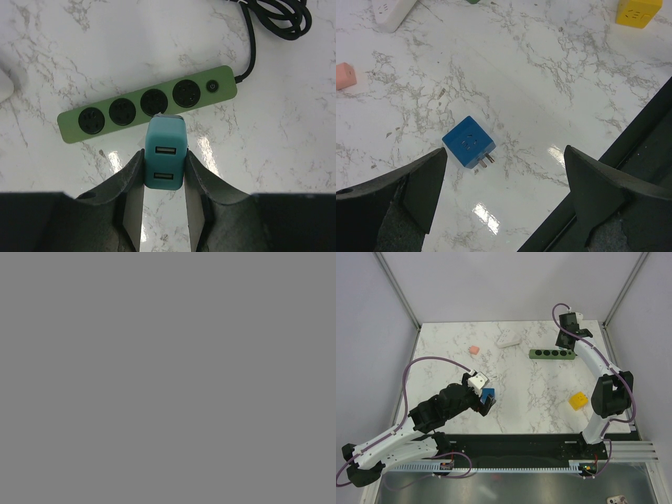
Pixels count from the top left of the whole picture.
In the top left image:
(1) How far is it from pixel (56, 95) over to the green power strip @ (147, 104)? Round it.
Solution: ~15 centimetres.
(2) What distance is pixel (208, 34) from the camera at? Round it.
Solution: ~29 centimetres.
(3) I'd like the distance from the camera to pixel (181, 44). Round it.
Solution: ~30 centimetres.
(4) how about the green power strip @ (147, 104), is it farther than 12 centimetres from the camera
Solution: Yes.
